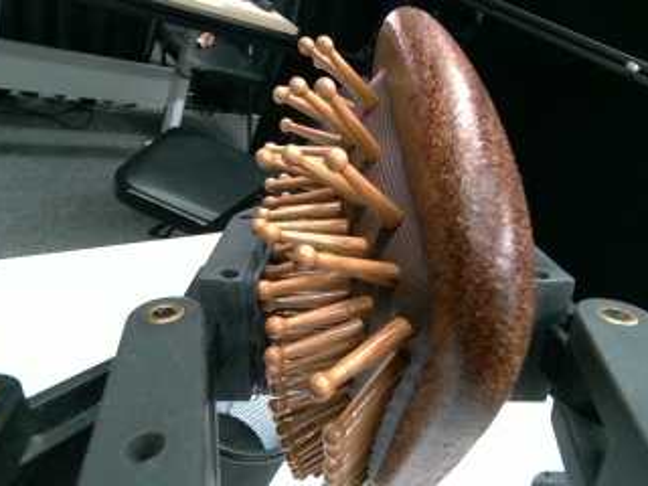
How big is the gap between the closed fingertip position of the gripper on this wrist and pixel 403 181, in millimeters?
39

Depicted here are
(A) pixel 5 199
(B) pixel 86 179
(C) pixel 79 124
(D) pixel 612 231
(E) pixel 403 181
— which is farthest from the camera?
(C) pixel 79 124

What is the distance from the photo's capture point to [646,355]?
0.063 meters

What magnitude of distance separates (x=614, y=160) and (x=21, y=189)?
166.8 cm

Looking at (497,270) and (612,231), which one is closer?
(497,270)

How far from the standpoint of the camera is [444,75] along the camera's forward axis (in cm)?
7.0

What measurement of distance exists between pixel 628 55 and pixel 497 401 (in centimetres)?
119.2

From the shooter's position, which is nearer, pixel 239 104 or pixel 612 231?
pixel 612 231

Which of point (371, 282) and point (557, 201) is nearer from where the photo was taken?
point (371, 282)

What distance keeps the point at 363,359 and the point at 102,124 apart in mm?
2107

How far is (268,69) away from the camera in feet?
6.602

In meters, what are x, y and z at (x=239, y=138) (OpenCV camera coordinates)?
(-0.418, -0.522, 2.216)

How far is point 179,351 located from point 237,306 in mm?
18

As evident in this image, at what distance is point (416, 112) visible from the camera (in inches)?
2.82

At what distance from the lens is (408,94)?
0.246 ft

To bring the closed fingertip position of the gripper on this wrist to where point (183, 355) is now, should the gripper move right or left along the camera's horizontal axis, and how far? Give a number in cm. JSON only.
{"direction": "left", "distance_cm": 3.4}

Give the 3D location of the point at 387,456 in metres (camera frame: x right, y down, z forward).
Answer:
(0.011, 0.038, 0.078)

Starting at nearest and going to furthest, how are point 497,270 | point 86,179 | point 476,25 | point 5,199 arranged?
point 497,270 → point 476,25 → point 5,199 → point 86,179

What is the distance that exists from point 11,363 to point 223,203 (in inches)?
26.98

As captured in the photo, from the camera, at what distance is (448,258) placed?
6.1 cm

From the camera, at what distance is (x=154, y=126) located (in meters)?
2.036

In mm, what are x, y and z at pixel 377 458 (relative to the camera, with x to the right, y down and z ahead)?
(10, 40, 82)

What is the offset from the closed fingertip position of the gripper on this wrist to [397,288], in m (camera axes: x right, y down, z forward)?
(0.000, 0.000, -0.037)

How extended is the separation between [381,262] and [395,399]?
0.024 metres

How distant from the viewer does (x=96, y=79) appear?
4.900 feet

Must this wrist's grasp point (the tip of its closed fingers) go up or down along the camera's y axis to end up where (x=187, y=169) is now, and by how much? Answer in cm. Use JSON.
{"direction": "up", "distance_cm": 18.1}

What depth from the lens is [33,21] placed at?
1561mm
